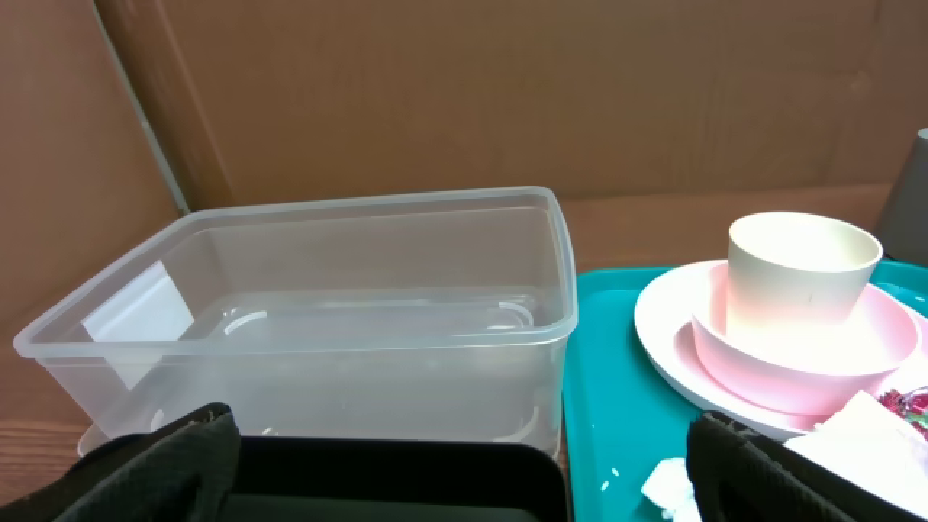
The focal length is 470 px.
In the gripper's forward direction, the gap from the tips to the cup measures 18.9 cm.
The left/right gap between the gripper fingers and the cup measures 20.8 cm to the right.
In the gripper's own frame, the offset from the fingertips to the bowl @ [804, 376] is 18.1 cm to the right, 9.2 cm down and 12.7 cm forward.
